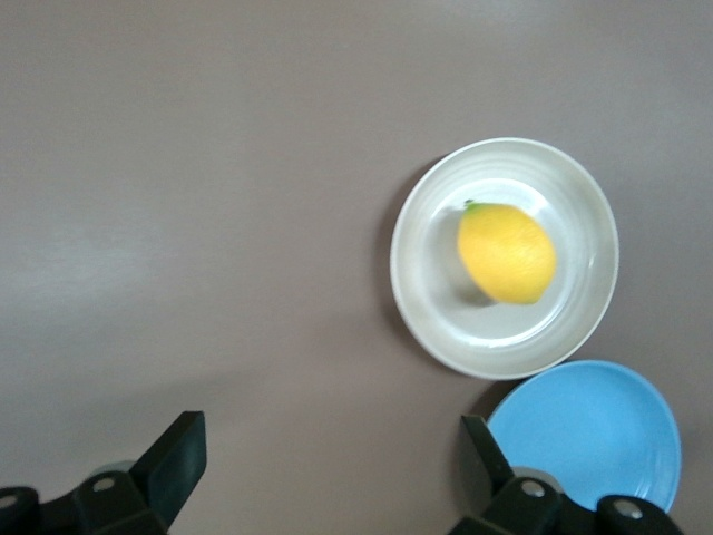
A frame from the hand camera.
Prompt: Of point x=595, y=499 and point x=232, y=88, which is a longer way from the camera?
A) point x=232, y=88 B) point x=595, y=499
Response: B) point x=595, y=499

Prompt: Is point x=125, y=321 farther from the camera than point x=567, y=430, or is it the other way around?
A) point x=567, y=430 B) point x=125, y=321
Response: A) point x=567, y=430

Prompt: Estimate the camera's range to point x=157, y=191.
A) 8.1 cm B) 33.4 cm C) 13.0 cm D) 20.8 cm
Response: B) 33.4 cm

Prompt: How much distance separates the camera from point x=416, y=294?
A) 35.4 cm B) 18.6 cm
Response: A) 35.4 cm

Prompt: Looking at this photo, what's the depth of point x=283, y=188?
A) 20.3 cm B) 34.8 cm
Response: B) 34.8 cm

